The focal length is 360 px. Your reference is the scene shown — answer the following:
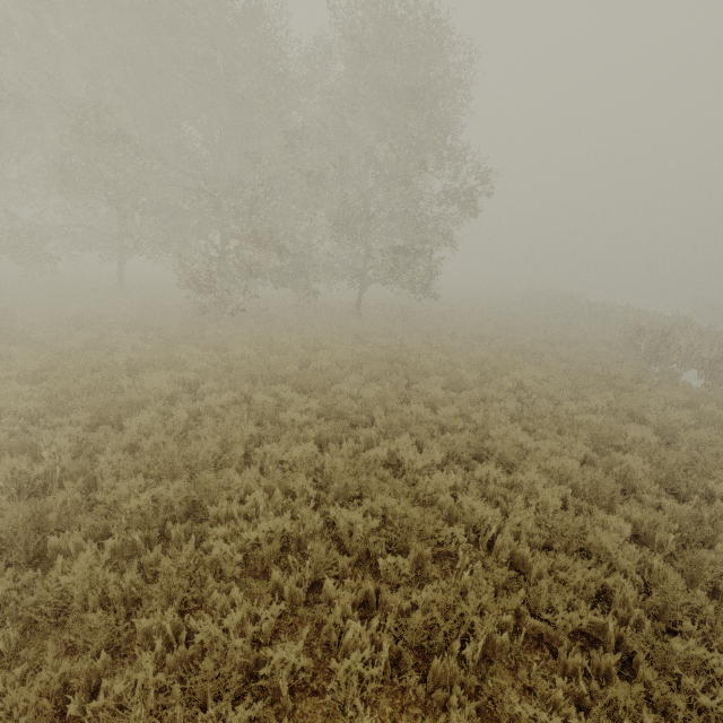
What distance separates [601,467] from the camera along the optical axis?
6.72 metres

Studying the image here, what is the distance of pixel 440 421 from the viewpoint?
8.28 meters

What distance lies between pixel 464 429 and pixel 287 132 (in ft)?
41.5

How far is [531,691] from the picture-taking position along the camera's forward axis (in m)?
3.45

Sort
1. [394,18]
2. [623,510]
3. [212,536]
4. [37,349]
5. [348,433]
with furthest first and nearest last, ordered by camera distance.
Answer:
[394,18] → [37,349] → [348,433] → [623,510] → [212,536]

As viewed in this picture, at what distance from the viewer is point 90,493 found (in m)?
5.23

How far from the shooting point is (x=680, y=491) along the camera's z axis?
22.8 feet

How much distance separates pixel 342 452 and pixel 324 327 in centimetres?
1064

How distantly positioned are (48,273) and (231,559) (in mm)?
28945

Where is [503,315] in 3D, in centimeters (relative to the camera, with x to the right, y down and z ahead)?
(1001, -323, 2552)

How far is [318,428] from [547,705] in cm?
514

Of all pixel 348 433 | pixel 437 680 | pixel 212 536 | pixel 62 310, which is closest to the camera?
pixel 437 680

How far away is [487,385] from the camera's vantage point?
10484 mm

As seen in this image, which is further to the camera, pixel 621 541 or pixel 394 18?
pixel 394 18

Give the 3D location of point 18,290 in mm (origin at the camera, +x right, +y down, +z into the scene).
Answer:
(-16612, -3421, 17516)

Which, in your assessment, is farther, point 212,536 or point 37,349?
point 37,349

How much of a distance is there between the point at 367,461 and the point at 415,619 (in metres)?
3.09

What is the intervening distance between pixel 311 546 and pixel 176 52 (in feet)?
54.8

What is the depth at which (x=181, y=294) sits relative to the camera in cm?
2058

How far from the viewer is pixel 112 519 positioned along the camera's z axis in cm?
501

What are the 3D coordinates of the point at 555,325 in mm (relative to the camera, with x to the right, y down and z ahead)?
(12402, -2278, 23141)

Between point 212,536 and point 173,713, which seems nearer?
point 173,713

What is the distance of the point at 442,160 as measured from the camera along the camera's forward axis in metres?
16.3
